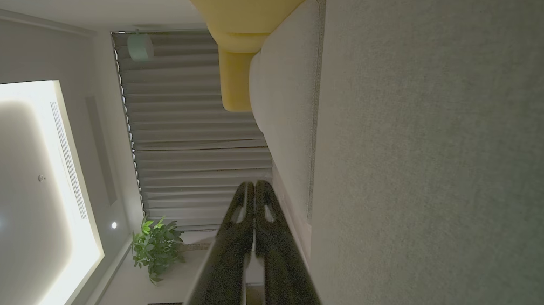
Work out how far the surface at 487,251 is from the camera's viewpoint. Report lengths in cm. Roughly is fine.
13

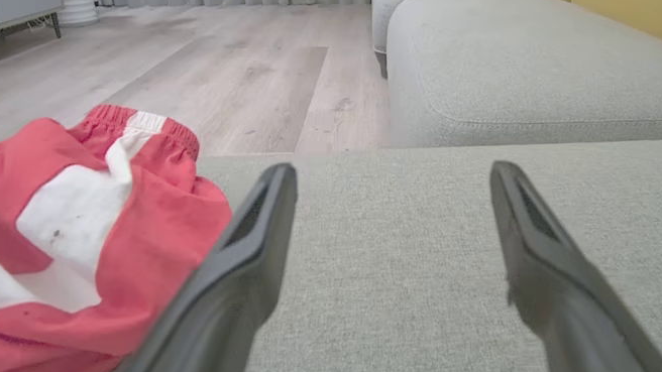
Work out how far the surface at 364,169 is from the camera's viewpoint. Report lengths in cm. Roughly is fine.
42

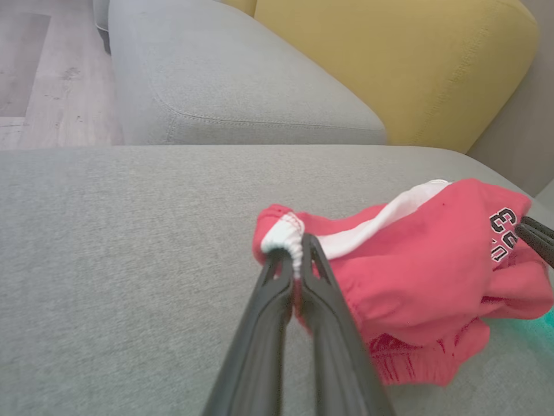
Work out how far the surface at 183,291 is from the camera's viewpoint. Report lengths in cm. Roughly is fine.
18

